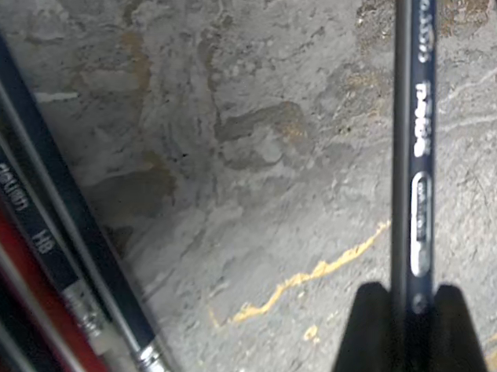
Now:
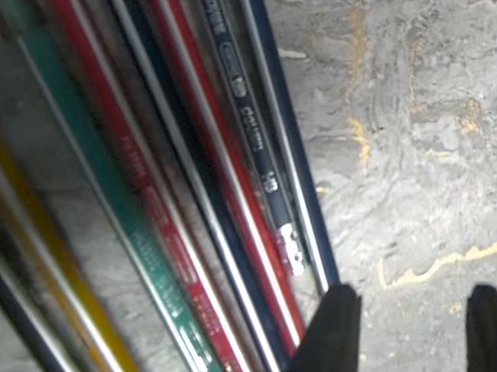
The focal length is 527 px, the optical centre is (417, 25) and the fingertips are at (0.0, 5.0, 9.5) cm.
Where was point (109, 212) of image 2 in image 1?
out of view
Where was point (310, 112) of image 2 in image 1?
[93, 155]
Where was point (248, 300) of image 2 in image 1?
out of view
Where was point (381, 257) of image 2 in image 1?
[208, 296]
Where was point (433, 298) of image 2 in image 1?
[281, 328]
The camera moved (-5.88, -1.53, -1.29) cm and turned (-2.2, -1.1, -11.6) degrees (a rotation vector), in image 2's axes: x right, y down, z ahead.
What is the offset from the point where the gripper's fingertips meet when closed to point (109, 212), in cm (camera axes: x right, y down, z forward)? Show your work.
In image 1: out of view, so can't triangulate
Estimated depth: about 14.1 cm
Right of the camera: about -8.2 cm
Down from the camera: about 4.7 cm
From the fingertips = (right, down, depth) - fingertips = (-8.2, 4.7, 14.1) - (0.0, 5.0, 9.5) = (-8.2, -0.3, 4.6) cm
Between the fingers? no
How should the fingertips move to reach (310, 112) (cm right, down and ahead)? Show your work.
In image 1: (93, 155)
Lens distortion: small
With the camera's turn undone = (93, 155) rotated by (2.2, 1.1, 11.6) degrees = (92, 67)
Parallax in x = 92 - 310 = -218 px
Pixels from centre = 92 - 417 = -325 px
Depth = (focal length * move right - pixels from centre * move ahead) / parallax = (527 * (-5.88) - (-325) * (-1.29)) / (-218) = (-3098.76 - 419.25) / (-218) = -3518.01 / (-218) = 16.1 cm
Right of the camera: about -3.3 cm
Down from the camera: about 2.5 cm
From the fingertips = (right, down, depth) - fingertips = (-3.3, 2.5, 16.1) - (0.0, 5.0, 9.5) = (-3.3, -2.5, 6.6) cm
Between the fingers? no
